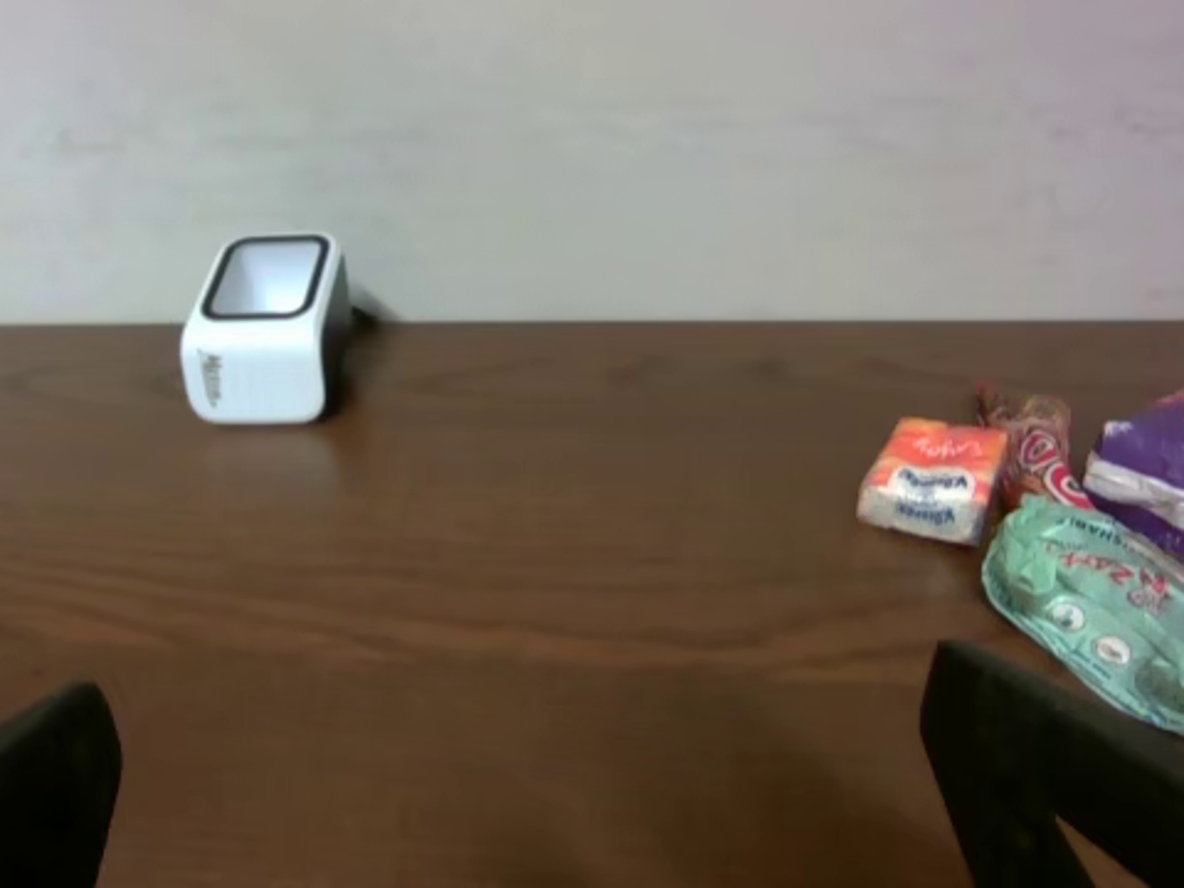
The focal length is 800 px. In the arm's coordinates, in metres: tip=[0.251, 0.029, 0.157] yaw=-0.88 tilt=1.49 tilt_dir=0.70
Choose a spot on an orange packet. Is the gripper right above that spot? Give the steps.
Orange packet: pixel (928, 489)
Where the gripper would land: below the image
Error right in the image ≈ 0.189 m
Error up in the image ≈ 0.243 m
Image right, in the arm's axes = (cos(yaw), sin(yaw)) = (cos(-0.88), sin(-0.88)) = (0.637, -0.771)
Image up, in the arm's axes = (-sin(yaw), cos(yaw)) = (0.771, 0.637)
Move = error right × image right + error up × image up = 0.189 × (0.637, -0.771) + 0.243 × (0.771, 0.637) = (0.308, 0.009) m
Goal = tip + move = (0.251, 0.029) + (0.308, 0.009) = (0.559, 0.038) m
Length of the move = √(0.308² + 0.009²) = 0.308 m
Lined up (within 0.02 m)? 0.308 ≥ 0.02, so no
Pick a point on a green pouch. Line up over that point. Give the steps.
Green pouch: pixel (1158, 642)
Where the gripper would land: below the image
Error right in the image ≈ 0.227 m
Error up in the image ≈ 0.148 m
Image right, in the arm's axes = (cos(yaw), sin(yaw)) = (cos(-0.88), sin(-0.88)) = (0.637, -0.771)
Image up, in the arm's axes = (-sin(yaw), cos(yaw)) = (0.771, 0.637)
Move = error right × image right + error up × image up = 0.227 × (0.637, -0.771) + 0.148 × (0.771, 0.637) = (0.259, -0.081) m
Goal = tip + move = (0.251, 0.029) + (0.259, -0.081) = (0.510, -0.052) m
Length of the move = √(0.259² + (-0.081)²) = 0.271 m
Lined up before moving (within 0.02 m)? 0.271 ≥ 0.02, so no
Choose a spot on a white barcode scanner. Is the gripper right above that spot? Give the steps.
White barcode scanner: pixel (265, 336)
Where the gripper would land: below the image
Error right in the image ≈ -0.145 m
Error up in the image ≈ 0.380 m
Image right, in the arm's axes = (cos(yaw), sin(yaw)) = (cos(-0.88), sin(-0.88)) = (0.637, -0.771)
Image up, in the arm's axes = (-sin(yaw), cos(yaw)) = (0.771, 0.637)
Move = error right × image right + error up × image up = -0.145 × (0.637, -0.771) + 0.380 × (0.771, 0.637) = (0.201, 0.354) m
Goal = tip + move = (0.251, 0.029) + (0.201, 0.354) = (0.452, 0.383) m
Length of the move = √(0.201² + 0.354²) = 0.407 m
Lined up (within 0.02 m)? 0.407 ≥ 0.02, so no
